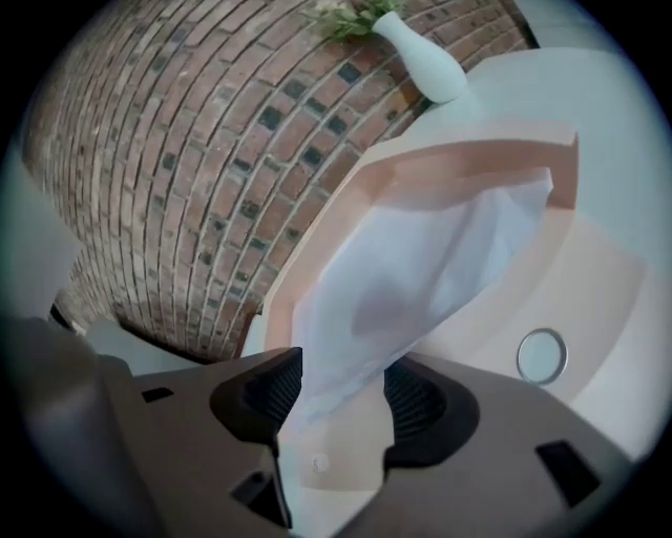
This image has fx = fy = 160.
<question>Seen from the camera, which is farther off, the white paper at 420,252 or the spot at pixel 208,302?
Options: the spot at pixel 208,302 | the white paper at 420,252</question>
<answer>the spot at pixel 208,302</answer>
<question>i need the depth for the spot at pixel 465,350
Options: 7.5 centimetres | 14.3 centimetres</question>
<answer>7.5 centimetres</answer>
<question>is the spot at pixel 307,124 more distant from the lens than the spot at pixel 370,414
Options: No | Yes</question>
<answer>Yes</answer>
<question>how far away is the spot at pixel 380,404 from the camera in this shot
Options: 3.3 centimetres | 4.8 centimetres | 6.9 centimetres | 9.9 centimetres</question>
<answer>9.9 centimetres</answer>
<question>If you stretched a string from the white paper at 420,252 straight to the spot at pixel 465,350, how long would it be?
Options: 4.2 centimetres | 9.0 centimetres</question>
<answer>9.0 centimetres</answer>
<question>distance from camera to the spot at pixel 209,349?
Options: 114.9 centimetres | 62.9 centimetres</question>
<answer>62.9 centimetres</answer>
<question>Where along the depth axis is the spot at pixel 314,372, counting from the camera?
Options: 27.8 centimetres | 16.4 centimetres | 47.3 centimetres | 9.6 centimetres</question>
<answer>16.4 centimetres</answer>
<question>Let me check the distance from the spot at pixel 209,349 to the spot at pixel 307,124.
Options: 150.7 centimetres | 99.7 centimetres</question>
<answer>99.7 centimetres</answer>
